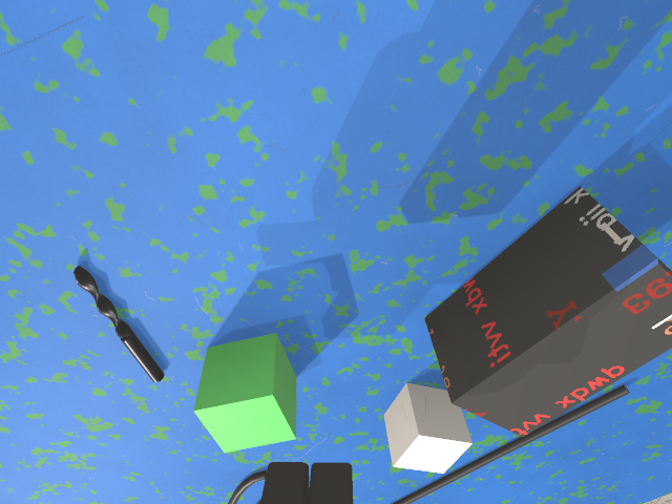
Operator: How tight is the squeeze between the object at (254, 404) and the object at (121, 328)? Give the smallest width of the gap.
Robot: ~0.022 metres.
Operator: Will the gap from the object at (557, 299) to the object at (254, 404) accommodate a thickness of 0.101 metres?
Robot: No.
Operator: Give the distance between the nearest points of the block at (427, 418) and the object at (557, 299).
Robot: ~0.029 metres.
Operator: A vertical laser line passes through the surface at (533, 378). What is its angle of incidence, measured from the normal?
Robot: ~0°.
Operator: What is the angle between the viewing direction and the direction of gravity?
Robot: ~37°.
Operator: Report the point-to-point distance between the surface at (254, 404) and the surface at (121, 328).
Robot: ~0.058 metres.
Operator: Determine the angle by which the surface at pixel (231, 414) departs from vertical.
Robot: ~90°.
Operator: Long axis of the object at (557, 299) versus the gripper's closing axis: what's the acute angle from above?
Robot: ~52°.
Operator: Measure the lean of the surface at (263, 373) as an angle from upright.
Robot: ~0°.
